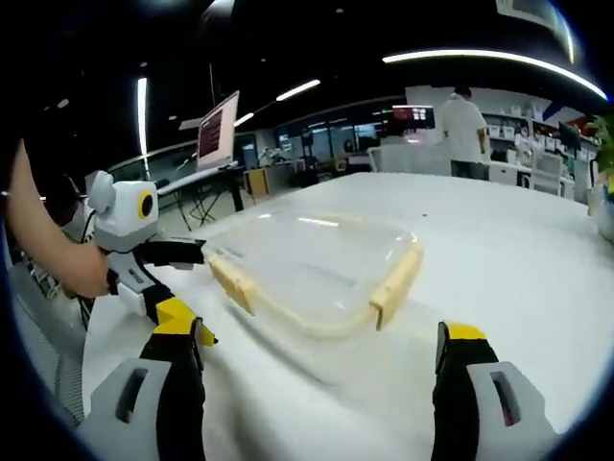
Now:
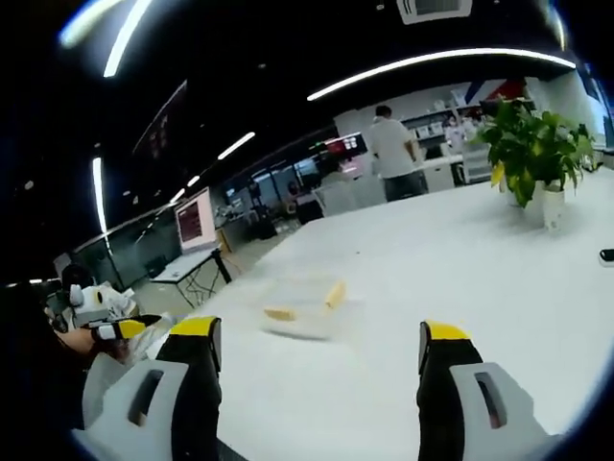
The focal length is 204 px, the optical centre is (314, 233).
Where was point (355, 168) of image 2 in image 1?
[418, 141]
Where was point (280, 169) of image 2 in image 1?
[339, 127]
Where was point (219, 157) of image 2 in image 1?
[277, 99]
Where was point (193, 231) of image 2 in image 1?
[211, 145]
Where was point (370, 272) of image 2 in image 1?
[447, 250]
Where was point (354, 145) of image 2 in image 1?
[423, 117]
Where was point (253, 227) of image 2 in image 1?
[298, 175]
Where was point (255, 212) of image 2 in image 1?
[303, 162]
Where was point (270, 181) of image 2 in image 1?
[325, 135]
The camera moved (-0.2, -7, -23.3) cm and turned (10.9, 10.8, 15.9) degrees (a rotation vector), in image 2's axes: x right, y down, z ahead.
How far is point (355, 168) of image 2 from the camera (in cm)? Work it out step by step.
In image 1: (418, 141)
Lens distortion: too large to triangulate
Estimated depth ≈ 323.4 cm
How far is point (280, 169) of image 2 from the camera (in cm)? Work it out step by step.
In image 1: (339, 127)
Lens distortion: too large to triangulate
Estimated depth ≈ 530.3 cm
